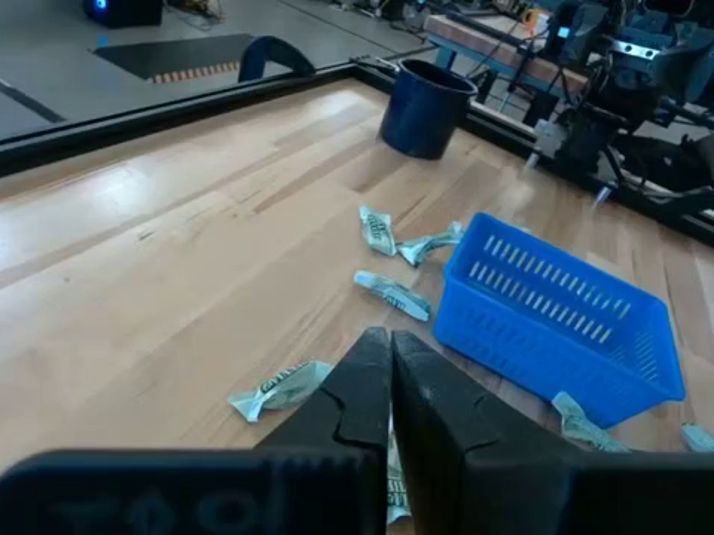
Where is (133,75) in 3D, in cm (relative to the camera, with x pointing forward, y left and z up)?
(272.0, 127.5, 109.8)

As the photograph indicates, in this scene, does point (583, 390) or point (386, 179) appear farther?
point (386, 179)

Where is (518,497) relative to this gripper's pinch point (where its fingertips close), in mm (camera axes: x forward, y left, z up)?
(-64, -7, -2)

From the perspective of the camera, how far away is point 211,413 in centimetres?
23.4

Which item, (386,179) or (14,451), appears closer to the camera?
(14,451)

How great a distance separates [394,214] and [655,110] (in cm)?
40.5

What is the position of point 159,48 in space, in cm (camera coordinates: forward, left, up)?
(316.1, 130.3, 145.2)

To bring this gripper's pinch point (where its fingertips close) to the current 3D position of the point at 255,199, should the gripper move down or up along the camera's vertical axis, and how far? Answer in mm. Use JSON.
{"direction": "up", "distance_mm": 75}

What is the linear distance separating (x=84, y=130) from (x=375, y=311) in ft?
0.880

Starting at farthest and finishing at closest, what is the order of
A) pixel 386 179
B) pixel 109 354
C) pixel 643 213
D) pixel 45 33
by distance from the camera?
pixel 45 33 > pixel 643 213 > pixel 386 179 > pixel 109 354

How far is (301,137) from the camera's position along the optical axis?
0.518 metres

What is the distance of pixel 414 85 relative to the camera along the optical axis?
550mm

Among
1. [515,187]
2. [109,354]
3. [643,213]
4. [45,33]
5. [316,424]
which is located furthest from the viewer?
[45,33]

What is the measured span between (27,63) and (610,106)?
2.888 m

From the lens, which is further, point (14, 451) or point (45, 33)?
point (45, 33)

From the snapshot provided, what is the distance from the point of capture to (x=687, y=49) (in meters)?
0.431

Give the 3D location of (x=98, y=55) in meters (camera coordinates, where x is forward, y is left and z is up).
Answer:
(2.805, 1.520, 1.250)

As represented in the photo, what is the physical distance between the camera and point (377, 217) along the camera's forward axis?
1.389ft

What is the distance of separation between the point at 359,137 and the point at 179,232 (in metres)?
0.305

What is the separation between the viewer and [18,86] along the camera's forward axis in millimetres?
2268

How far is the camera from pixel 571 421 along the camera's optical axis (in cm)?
29.7

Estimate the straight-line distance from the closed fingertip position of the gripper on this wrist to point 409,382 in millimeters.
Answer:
26

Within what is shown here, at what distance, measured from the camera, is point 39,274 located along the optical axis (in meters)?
0.270

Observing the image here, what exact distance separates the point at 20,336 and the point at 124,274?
0.066 m

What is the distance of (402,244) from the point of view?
0.401m

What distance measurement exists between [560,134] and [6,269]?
0.708 m

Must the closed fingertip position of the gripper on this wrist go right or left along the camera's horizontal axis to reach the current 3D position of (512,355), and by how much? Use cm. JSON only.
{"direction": "right", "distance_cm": 9.1}
